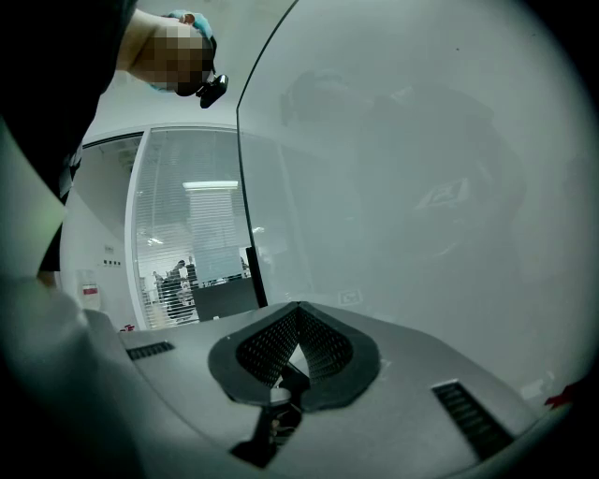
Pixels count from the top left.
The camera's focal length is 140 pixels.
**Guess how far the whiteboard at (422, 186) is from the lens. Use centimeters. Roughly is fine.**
7

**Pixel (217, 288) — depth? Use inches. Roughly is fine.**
31

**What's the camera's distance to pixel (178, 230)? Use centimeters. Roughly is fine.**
74

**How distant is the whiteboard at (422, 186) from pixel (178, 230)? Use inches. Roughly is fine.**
43

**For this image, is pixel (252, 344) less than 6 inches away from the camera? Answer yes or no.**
Yes.

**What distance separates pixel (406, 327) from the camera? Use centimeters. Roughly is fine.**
10

